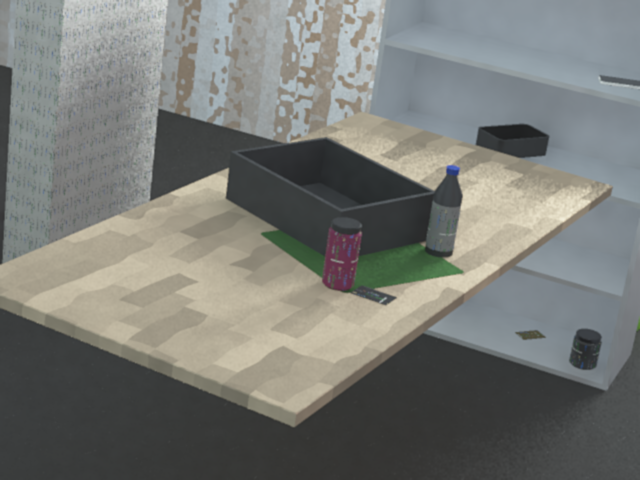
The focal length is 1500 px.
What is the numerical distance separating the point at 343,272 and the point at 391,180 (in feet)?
1.553

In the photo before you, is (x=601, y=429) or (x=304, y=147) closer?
(x=304, y=147)

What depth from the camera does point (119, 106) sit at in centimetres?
470.8

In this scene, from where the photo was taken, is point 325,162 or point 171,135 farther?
point 171,135

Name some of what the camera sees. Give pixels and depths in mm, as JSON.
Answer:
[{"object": "card", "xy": [373, 295], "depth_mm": 3183}, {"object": "jar", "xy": [342, 254], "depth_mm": 3145}]

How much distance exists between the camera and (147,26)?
4.711 metres

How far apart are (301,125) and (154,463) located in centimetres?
260.0

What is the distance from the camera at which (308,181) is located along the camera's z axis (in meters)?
3.741

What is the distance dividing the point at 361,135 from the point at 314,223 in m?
0.863

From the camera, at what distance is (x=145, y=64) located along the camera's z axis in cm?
476.4

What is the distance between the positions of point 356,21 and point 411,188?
2.507m

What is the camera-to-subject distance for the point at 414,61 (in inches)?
187.27

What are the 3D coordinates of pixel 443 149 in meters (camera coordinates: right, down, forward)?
(0.341, -0.250, 4.149)

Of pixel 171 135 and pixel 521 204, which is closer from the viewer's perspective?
pixel 521 204

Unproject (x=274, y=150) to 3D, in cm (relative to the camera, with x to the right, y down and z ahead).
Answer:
(-11.0, -21.6, 362.5)

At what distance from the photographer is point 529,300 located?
4849 mm

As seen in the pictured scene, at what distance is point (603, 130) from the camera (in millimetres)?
4575

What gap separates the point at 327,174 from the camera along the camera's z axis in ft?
12.279
